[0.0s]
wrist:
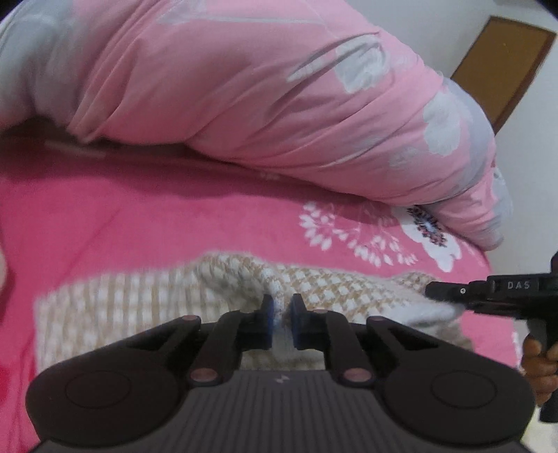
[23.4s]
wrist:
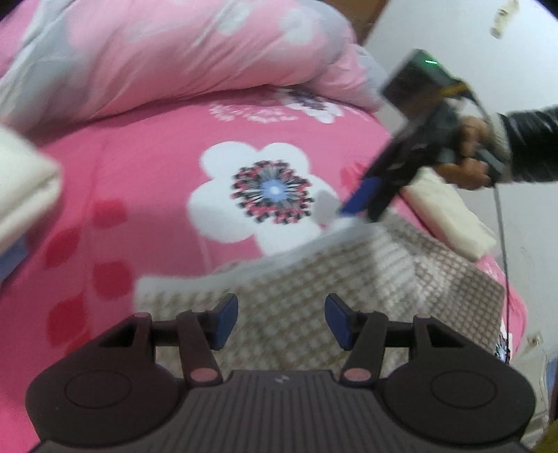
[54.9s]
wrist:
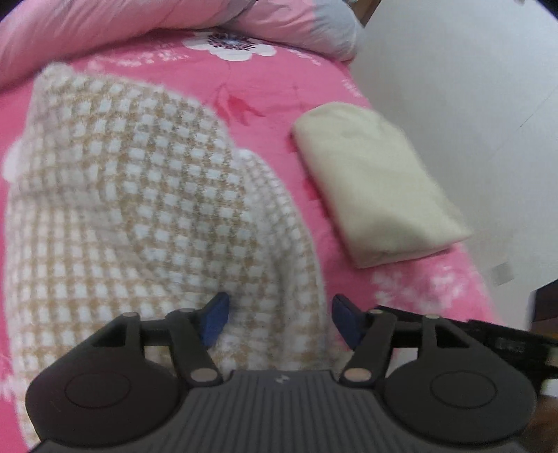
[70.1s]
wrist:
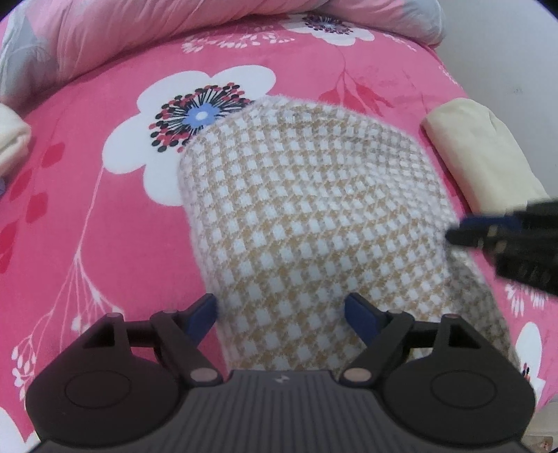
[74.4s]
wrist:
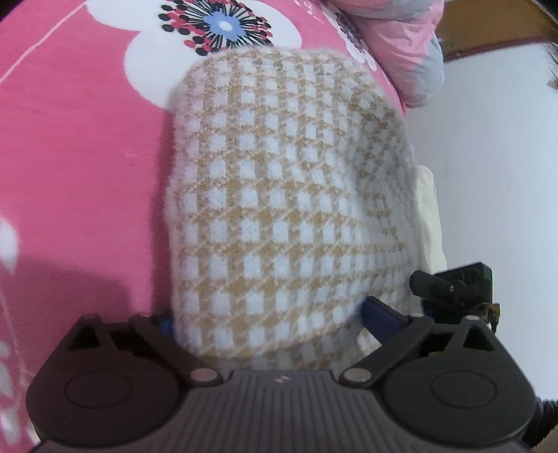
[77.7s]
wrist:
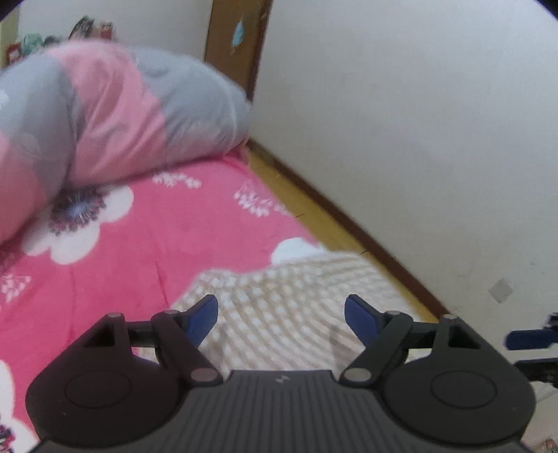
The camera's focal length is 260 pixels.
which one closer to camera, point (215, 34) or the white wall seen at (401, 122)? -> white wall seen at (401, 122)
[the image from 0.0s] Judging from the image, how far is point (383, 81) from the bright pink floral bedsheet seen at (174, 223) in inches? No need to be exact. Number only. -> 11
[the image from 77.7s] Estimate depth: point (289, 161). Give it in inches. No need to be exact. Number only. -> 52
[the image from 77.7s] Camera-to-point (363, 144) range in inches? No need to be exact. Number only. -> 38
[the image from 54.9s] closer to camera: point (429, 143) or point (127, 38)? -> point (127, 38)
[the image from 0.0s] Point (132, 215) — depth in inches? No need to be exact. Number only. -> 9
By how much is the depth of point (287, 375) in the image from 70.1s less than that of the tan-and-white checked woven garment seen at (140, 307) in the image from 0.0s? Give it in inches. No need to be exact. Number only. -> 4
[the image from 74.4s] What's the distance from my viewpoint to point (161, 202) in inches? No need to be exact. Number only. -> 5
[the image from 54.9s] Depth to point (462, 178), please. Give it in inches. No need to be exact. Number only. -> 40
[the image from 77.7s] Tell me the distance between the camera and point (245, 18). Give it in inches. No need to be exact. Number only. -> 40
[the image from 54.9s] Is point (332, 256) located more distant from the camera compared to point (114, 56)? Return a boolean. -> false
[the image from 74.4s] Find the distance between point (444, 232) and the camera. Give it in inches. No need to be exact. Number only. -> 46
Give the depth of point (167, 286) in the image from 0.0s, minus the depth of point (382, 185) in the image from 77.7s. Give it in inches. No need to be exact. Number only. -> -32
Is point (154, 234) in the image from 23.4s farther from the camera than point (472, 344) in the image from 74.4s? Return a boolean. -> true
